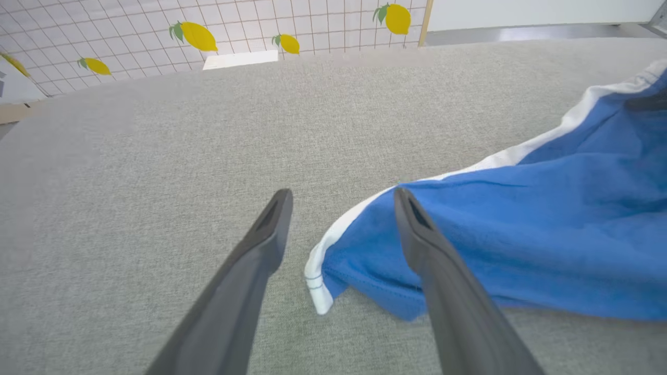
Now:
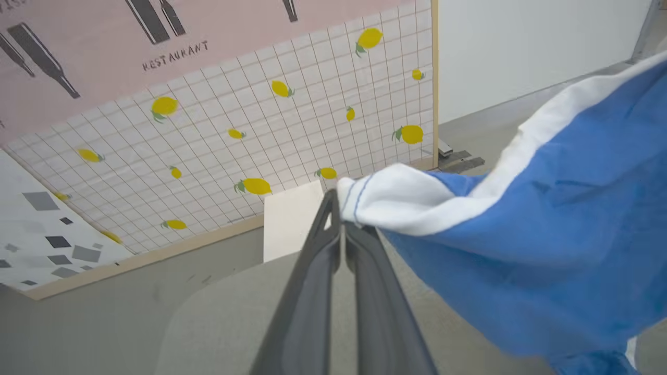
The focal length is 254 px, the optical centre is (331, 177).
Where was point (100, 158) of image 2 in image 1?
out of view
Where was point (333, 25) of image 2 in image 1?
out of view
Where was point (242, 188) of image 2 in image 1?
[179, 35]
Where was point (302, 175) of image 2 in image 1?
[257, 38]
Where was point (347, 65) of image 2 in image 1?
out of view
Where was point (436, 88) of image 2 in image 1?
out of view
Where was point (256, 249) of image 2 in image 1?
hidden
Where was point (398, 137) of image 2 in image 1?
[380, 19]
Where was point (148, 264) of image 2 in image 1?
hidden
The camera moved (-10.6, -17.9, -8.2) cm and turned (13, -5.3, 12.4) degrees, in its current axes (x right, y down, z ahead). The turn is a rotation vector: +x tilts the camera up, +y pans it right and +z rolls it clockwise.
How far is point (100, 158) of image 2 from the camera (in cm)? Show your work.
Match in image 1: out of view, so can't triangulate
Depth by eye: about 72.0 cm
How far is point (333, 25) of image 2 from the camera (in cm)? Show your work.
Match in image 1: out of view, so can't triangulate
Depth by eye: about 65.7 cm
